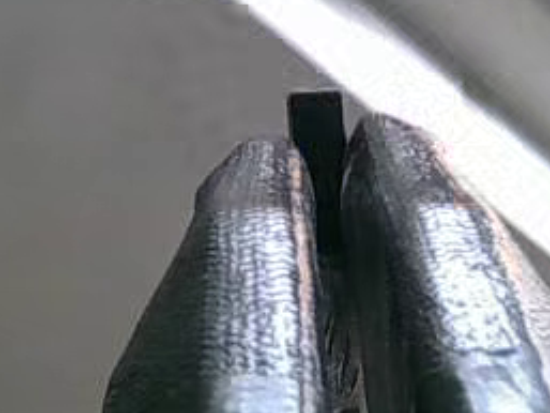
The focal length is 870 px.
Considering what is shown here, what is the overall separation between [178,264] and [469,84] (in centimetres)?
24.0

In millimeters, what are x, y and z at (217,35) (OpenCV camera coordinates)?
(-15, -43, 216)

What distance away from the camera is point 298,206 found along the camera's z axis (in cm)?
7.8

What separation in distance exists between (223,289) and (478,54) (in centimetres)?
25.3

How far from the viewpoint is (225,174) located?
0.278 feet

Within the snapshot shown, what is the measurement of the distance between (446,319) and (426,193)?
0.01 m

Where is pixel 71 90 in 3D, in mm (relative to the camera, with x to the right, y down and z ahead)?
(-55, -31, 230)

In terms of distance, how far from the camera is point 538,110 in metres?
0.31

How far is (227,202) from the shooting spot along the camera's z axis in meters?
0.08

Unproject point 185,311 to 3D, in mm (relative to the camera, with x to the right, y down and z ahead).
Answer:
(-7, 8, 66)

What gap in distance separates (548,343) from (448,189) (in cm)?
1.9

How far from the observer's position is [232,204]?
77 millimetres

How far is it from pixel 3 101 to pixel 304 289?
186mm

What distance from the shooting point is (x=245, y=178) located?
0.08 m

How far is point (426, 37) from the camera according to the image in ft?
0.96

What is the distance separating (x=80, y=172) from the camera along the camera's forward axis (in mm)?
243

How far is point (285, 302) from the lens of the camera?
0.07m
